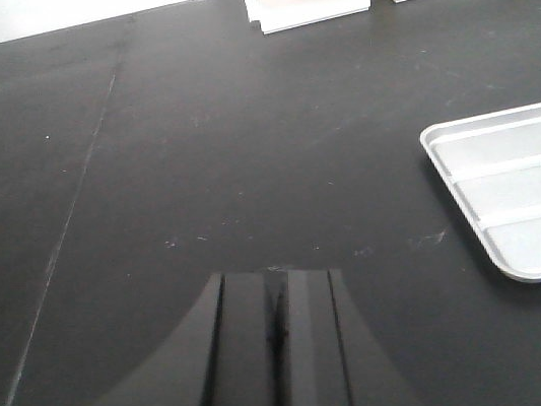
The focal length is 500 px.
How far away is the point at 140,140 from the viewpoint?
446mm

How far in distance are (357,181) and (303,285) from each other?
24.6 cm

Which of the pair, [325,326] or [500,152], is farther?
[500,152]

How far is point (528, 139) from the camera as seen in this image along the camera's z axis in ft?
1.093

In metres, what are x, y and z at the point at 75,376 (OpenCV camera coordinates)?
(-0.102, 0.090, 0.268)

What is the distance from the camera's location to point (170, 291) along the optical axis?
0.983 feet

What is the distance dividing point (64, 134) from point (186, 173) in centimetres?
16.8

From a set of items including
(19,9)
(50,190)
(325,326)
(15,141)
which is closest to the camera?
(325,326)

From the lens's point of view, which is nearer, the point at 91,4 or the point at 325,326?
the point at 325,326

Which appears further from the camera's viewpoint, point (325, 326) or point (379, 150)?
point (379, 150)

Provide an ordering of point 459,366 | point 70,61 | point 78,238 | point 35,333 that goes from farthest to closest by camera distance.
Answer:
1. point 70,61
2. point 78,238
3. point 35,333
4. point 459,366

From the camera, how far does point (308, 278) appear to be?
107 mm

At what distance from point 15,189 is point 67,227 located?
0.092 meters

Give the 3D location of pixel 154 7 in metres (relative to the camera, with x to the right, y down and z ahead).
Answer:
(-0.174, -0.295, 0.744)

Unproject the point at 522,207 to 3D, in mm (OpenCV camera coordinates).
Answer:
(146, 3, 290)

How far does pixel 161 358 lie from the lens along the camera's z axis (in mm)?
81

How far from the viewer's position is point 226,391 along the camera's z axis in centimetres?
8.0

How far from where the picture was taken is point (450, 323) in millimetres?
246

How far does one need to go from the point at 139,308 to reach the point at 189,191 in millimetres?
105

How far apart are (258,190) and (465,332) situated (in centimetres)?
16.9

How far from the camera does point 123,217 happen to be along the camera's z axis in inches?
14.33

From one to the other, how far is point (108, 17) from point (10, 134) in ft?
1.046

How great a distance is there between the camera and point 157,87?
1.721ft
